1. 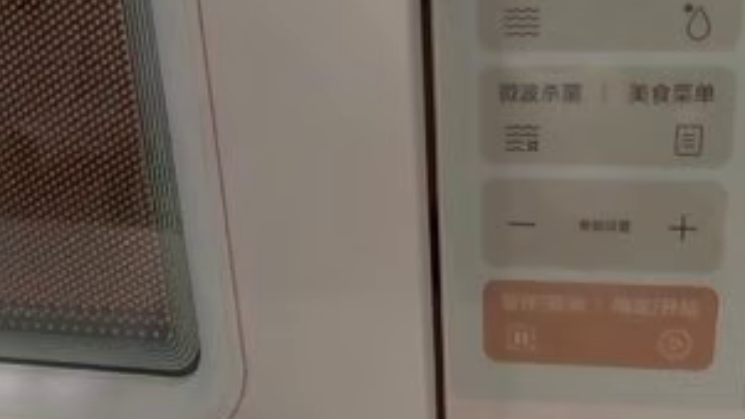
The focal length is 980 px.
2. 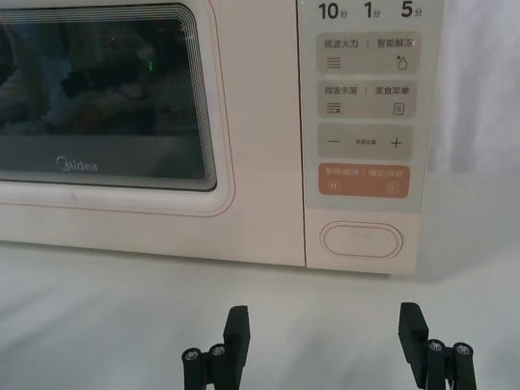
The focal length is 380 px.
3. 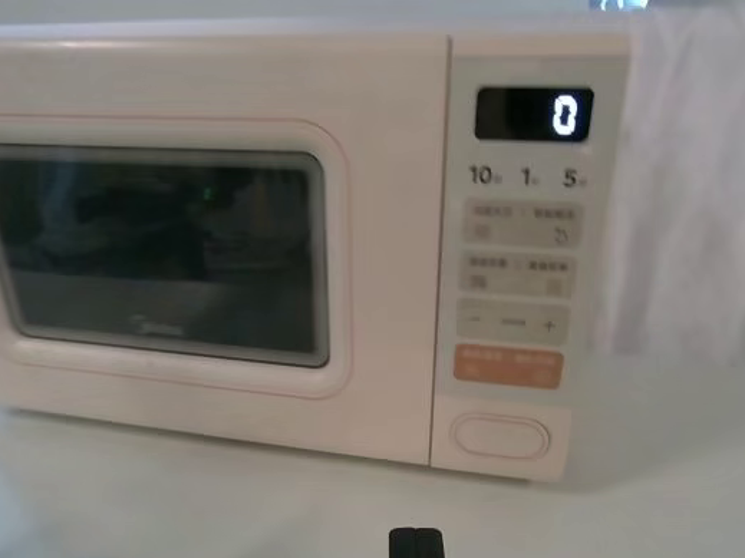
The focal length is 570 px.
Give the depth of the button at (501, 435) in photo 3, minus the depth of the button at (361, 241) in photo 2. 6.0 cm
